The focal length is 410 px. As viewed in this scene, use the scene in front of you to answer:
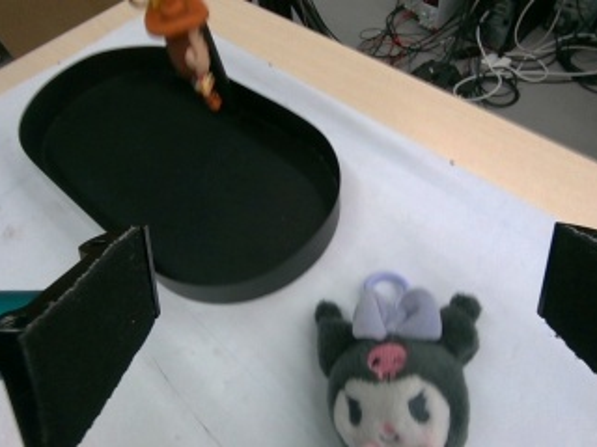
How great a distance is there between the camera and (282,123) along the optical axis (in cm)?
31.9

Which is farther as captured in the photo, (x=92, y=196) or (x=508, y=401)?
(x=92, y=196)

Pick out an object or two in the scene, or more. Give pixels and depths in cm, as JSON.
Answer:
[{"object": "plush toy", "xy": [394, 382], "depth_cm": 17.4}]

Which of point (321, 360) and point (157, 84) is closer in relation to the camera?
point (321, 360)

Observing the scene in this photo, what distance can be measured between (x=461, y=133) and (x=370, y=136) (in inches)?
3.26

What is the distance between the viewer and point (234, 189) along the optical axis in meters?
0.305

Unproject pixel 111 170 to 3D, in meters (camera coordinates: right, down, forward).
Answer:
(-0.153, -0.044, 0.333)

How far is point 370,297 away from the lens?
8.19 inches

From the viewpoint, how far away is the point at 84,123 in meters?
0.369

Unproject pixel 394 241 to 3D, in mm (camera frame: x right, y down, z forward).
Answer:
(64, 12, 271)

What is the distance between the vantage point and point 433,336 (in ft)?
0.622

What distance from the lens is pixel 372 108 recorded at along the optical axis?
369 millimetres

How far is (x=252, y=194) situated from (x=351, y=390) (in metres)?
0.162

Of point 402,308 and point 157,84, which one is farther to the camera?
point 157,84

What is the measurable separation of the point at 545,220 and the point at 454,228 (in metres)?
0.060

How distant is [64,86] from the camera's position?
1.234 ft

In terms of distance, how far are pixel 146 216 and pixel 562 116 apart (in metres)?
1.259

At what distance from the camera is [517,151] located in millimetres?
324
